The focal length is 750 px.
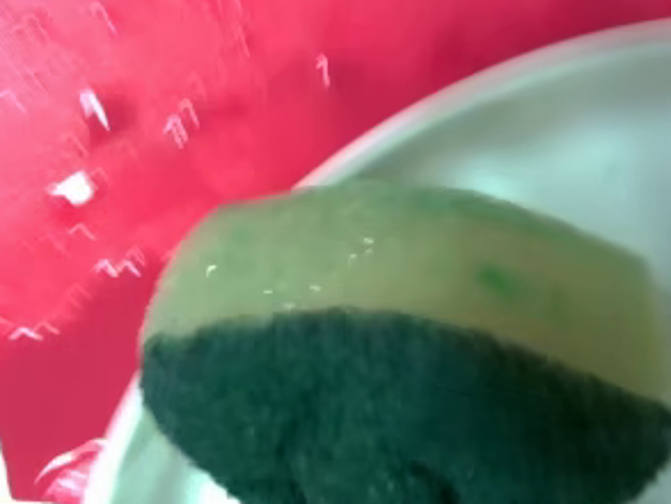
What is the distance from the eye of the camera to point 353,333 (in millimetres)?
70

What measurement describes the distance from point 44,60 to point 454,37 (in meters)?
0.06

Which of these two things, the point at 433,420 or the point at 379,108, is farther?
the point at 379,108

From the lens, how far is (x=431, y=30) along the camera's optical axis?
0.11 m

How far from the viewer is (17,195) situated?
11.4 centimetres

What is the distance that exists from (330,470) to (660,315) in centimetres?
6.8

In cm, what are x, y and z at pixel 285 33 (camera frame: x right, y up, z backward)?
(-0.7, 3.1, -11.0)

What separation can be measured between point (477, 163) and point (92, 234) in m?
0.06

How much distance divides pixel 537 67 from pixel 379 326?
0.06 meters

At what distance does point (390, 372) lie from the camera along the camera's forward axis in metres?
0.07

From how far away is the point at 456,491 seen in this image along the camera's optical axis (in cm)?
7.4

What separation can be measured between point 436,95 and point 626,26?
31 mm

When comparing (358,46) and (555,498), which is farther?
(358,46)

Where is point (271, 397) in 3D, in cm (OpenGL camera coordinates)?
(-0.6, -1.5, -7.4)

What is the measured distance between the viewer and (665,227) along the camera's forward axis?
113 millimetres

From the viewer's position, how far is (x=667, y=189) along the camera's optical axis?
112 millimetres

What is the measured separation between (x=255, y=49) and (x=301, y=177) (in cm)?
1.9

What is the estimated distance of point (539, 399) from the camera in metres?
0.07

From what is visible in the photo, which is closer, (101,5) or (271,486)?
(271,486)

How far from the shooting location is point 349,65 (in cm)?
11.1

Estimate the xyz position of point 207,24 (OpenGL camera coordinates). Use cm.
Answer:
(-1.8, 3.2, -11.0)
